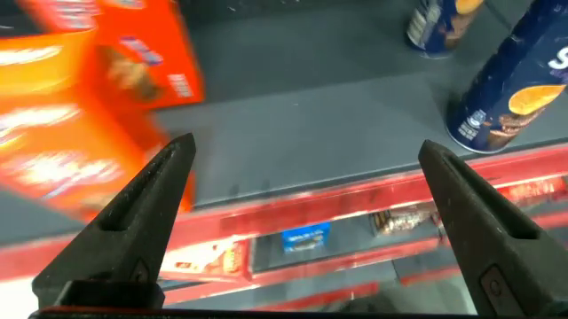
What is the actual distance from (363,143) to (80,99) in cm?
25.2

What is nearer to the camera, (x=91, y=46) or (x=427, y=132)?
(x=91, y=46)

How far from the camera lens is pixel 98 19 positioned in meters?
0.249

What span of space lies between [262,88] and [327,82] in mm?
80

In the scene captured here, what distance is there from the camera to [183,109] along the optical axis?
34.6cm

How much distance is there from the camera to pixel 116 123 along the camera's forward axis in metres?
0.172

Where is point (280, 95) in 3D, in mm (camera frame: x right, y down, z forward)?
(-4, -82, 351)

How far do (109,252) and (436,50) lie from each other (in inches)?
15.93

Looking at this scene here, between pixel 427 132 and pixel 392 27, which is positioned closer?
pixel 427 132

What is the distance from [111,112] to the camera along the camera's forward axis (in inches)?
6.57

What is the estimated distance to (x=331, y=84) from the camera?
1.170ft

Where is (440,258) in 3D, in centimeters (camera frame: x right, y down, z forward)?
(58.1, 35.2, 107.1)

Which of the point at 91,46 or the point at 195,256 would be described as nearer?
the point at 91,46

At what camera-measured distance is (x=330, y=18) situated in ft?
1.386

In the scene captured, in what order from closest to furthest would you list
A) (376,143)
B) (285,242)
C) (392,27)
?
(376,143) → (392,27) → (285,242)

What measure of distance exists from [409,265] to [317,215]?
0.928 m

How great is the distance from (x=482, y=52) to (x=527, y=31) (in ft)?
0.649

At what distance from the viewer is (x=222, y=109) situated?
34.4cm

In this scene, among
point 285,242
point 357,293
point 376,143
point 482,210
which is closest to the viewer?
point 482,210

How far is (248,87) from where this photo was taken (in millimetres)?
360

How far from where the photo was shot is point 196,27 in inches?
16.80

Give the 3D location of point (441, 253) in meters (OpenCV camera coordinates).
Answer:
(0.589, 0.338, 1.080)

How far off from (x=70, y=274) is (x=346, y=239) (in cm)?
66.3
